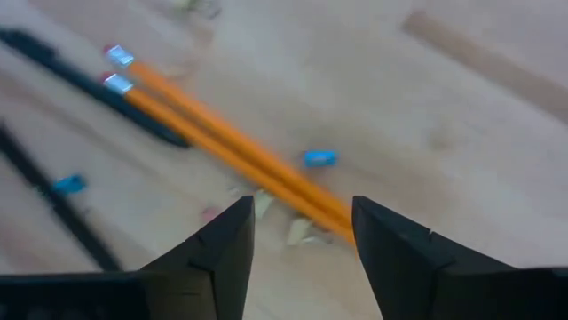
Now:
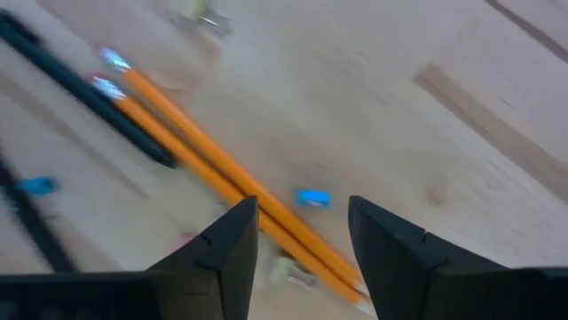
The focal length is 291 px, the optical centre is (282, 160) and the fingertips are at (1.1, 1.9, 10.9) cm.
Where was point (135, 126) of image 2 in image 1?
[147, 116]
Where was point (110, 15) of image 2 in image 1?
[110, 16]
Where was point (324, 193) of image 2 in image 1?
[331, 152]
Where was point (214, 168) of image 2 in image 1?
[224, 145]
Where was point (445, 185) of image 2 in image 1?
[447, 130]
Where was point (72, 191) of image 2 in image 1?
[99, 185]
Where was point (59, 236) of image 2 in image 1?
[94, 227]
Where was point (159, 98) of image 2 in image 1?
[164, 86]
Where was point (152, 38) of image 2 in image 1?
[150, 31]
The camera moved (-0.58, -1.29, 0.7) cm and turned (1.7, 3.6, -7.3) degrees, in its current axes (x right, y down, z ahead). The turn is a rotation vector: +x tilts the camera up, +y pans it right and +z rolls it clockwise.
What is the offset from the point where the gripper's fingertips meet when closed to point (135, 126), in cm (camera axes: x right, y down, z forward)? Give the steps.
Match in image 1: (147, 116)
Lens distortion: small
Without the rotation = (147, 116) rotated by (-1.7, -3.6, 7.3) degrees = (131, 105)
Parallax in y = 105 − 126 = -21 px
Pixels from centre = 105 − 160 = -55 px
Depth = (focal length × move down − pixels from centre × move ahead) ÷ parallax = (291 × (-1.29) − (-55) × 0.7) ÷ (-21) = (-375.39 − (-38.5)) ÷ (-21) = -336.89 ÷ (-21) = 16.0 cm
Right of the camera = (x − centre x) × depth ÷ focal length = (135 − 282) × 16.0 ÷ 291 = -8.1 cm
Down from the camera = (y − centre y) × depth ÷ focal length = (126 − 160) × 16.0 ÷ 291 = -1.9 cm
Offset = (right, down, depth) − fingertips = (-8.1, -1.9, 16.0) − (1.1, 1.9, 10.9) = (-9.2, -3.8, 5.1) cm
Is that point where the fingertips would close? no
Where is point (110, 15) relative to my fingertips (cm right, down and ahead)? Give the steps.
Match in image 1: (110, 16)
Lens distortion: small
Without the rotation = (110, 16) rotated by (-1.7, -3.6, 7.3) degrees = (107, -1)
Parallax in y = -1 − 15 = -16 px
Pixels from centre = -1 − 160 = -161 px
Depth = (focal length × move down − pixels from centre × move ahead) ÷ parallax = (291 × (-1.29) − (-161) × 0.7) ÷ (-16) = (-375.39 − (-112.7)) ÷ (-16) = -262.69 ÷ (-16) = 16.4 cm
Right of the camera ≈ -9.8 cm
Down from the camera ≈ -8.3 cm
Offset = (right, down, depth) − fingertips = (-9.8, -8.3, 16.4) − (1.1, 1.9, 10.9) = (-10.9, -10.2, 5.5) cm
Is that point where the fingertips would close? no
